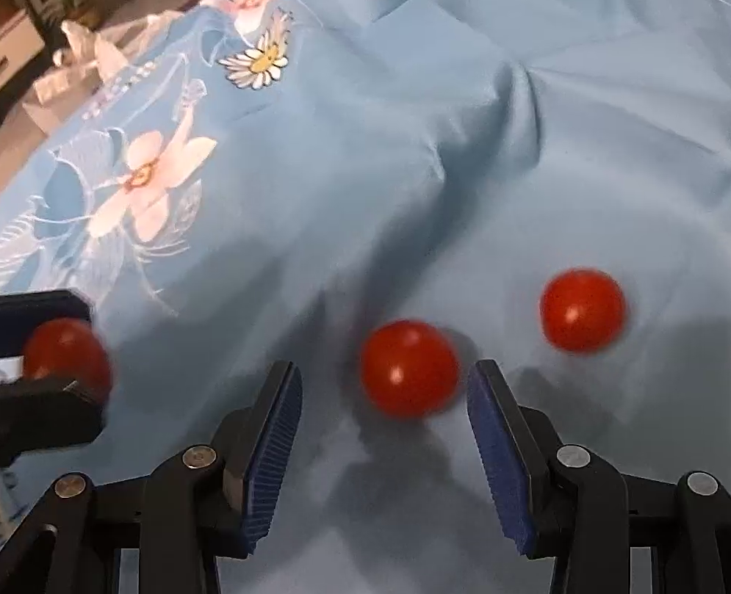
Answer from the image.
what depth is the spot at pixel (647, 421) at
5.0 inches

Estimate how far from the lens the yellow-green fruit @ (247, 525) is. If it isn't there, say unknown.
unknown

